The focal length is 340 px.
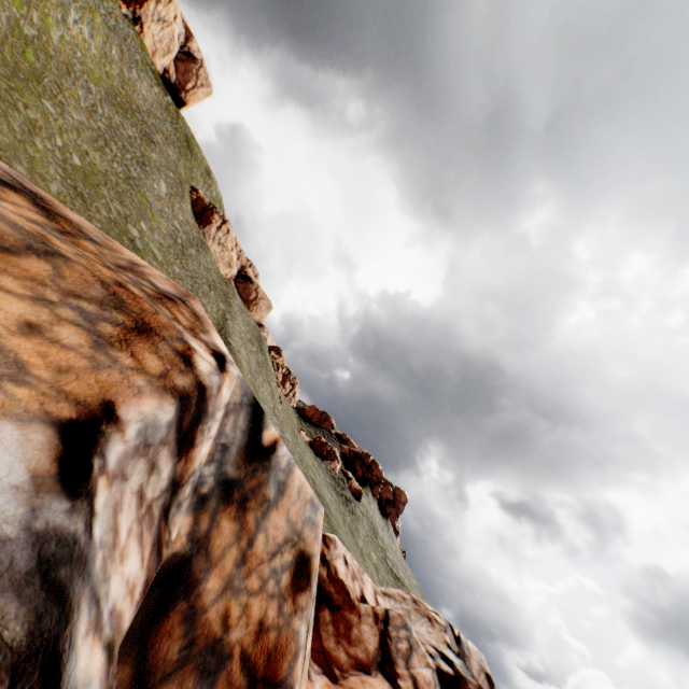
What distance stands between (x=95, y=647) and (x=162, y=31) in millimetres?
87930

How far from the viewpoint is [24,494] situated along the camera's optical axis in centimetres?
169

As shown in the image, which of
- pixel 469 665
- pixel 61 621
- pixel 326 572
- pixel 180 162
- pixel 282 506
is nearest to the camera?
pixel 61 621

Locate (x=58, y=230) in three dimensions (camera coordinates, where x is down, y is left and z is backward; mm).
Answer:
(-1157, 2912, -3510)

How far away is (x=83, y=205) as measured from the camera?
22.4 metres

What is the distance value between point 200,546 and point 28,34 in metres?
36.0

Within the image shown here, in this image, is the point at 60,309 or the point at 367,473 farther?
the point at 367,473

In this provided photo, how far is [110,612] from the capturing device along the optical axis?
2.05 m

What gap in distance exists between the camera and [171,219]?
42.2 meters

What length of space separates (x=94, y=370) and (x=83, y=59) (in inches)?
1752

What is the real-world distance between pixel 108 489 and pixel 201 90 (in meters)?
91.8

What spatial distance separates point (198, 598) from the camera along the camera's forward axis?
3.64m

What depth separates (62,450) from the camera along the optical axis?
1.96 meters

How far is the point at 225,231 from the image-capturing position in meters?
61.3

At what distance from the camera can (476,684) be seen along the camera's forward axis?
38.2 feet

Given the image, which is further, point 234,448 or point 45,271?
point 234,448

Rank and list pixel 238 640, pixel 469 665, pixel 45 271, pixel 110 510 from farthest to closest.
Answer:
pixel 469 665, pixel 238 640, pixel 45 271, pixel 110 510

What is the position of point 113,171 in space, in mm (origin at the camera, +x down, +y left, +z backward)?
(-15180, 20287, -30266)

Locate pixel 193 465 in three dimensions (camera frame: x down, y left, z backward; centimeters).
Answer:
(128, 160, -365)

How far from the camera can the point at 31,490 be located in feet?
5.65

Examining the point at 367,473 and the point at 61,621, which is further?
the point at 367,473

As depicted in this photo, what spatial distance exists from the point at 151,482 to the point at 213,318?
117ft

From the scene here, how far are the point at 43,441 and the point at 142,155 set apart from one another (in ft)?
158
